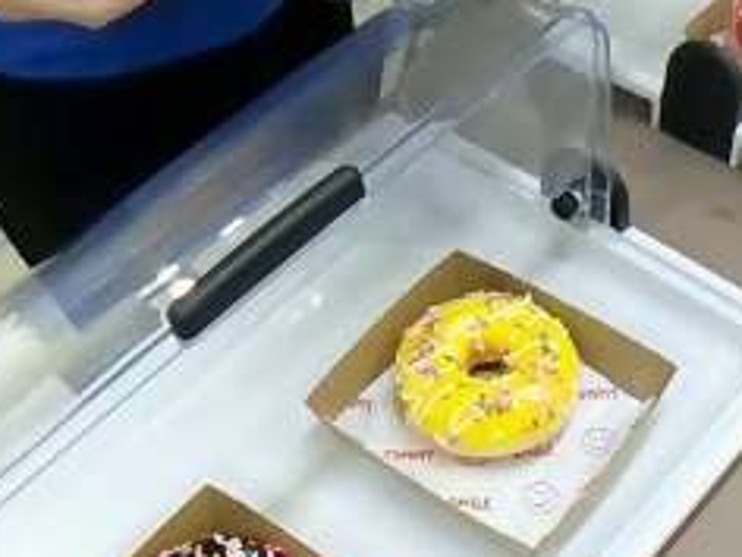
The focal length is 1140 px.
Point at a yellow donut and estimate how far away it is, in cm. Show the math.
Position in the image: (488, 369)
Edge pixels: (397, 376), (580, 376)
Size in the image = 580 − 397 = 183 px
Real size ≈ 9.2 cm
Distance = focal length × real size / size in the image = 1140 × 9.2 / 183 = 57.3 cm
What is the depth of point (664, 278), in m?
0.602
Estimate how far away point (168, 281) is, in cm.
41.1
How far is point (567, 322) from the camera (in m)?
0.586
